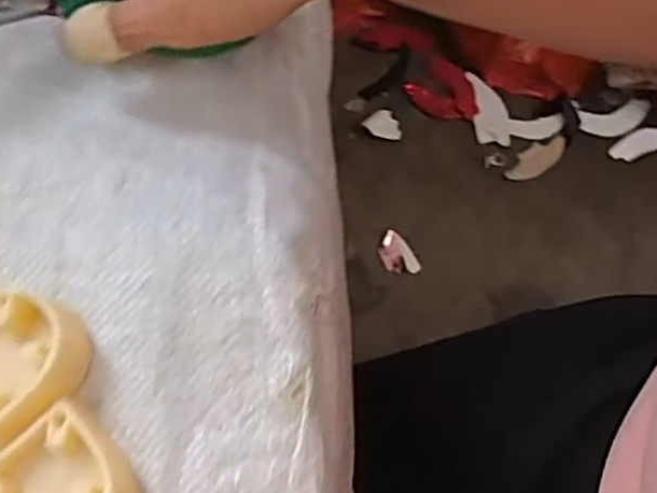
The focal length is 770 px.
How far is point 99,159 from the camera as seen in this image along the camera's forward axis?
0.327 metres

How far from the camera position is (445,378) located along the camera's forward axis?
0.512 meters

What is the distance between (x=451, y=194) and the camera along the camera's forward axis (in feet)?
3.646

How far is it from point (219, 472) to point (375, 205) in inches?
32.39

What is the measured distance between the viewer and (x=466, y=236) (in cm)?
109.6

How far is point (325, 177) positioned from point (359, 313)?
2.334ft

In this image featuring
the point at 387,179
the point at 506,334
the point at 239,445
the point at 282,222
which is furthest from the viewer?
the point at 387,179

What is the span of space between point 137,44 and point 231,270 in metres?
0.095

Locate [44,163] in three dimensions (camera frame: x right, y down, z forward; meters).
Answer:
(-0.120, -0.035, 0.327)

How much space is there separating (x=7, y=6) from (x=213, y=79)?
0.289 ft

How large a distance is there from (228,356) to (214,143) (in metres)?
0.092

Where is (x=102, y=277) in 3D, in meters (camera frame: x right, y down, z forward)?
(-0.090, 0.012, 0.308)

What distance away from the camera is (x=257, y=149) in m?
0.330

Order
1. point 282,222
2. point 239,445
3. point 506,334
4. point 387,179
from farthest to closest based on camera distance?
1. point 387,179
2. point 506,334
3. point 282,222
4. point 239,445

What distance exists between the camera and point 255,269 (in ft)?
1.014

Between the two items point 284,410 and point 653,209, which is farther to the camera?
point 653,209

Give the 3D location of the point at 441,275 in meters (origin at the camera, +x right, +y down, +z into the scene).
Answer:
(0.156, 0.039, 1.074)

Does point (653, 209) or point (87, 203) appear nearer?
point (87, 203)

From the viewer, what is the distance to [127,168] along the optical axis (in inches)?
12.78

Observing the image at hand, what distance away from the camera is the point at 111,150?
32.8 centimetres

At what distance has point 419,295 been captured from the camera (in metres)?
1.063

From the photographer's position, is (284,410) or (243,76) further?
(243,76)

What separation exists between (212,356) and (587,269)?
889 millimetres
